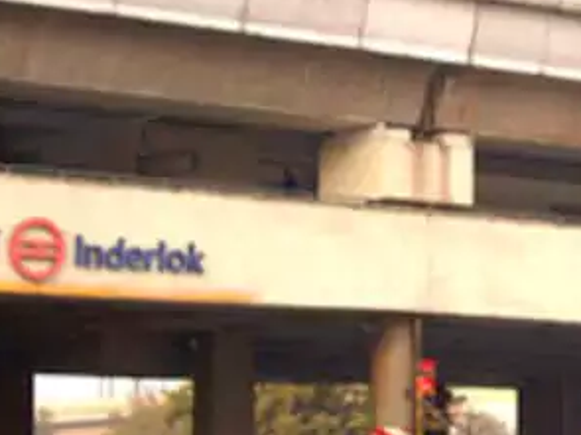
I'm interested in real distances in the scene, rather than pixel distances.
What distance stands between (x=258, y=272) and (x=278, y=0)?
19.2 feet

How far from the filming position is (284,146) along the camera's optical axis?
4997cm

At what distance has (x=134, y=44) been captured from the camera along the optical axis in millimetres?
40374

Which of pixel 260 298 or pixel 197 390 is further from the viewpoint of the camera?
pixel 197 390

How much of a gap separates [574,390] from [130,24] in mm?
41822

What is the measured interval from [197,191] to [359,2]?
524cm

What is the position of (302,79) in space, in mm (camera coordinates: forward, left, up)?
(43042, -256, 2997)

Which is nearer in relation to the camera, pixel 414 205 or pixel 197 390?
pixel 414 205

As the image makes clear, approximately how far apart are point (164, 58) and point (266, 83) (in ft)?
8.81

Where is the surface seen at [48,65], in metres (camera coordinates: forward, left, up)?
(39.60, 4.80, 3.01)

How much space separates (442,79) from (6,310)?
11619 mm

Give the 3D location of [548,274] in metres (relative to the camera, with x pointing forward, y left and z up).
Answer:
(46.45, -6.08, -1.35)

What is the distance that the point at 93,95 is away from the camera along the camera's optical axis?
40.7m

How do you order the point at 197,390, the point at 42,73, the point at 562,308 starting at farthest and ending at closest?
the point at 197,390 → the point at 562,308 → the point at 42,73

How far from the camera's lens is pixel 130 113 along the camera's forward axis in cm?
4477

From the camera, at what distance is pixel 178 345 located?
198ft

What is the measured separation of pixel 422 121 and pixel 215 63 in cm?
584

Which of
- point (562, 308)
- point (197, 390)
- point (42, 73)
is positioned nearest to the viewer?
point (42, 73)

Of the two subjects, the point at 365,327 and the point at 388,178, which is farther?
the point at 365,327

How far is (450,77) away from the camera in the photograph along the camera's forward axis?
44669mm

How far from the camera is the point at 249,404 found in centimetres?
5536

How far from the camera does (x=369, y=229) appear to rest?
43.6m

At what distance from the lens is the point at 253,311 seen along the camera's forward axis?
147 ft
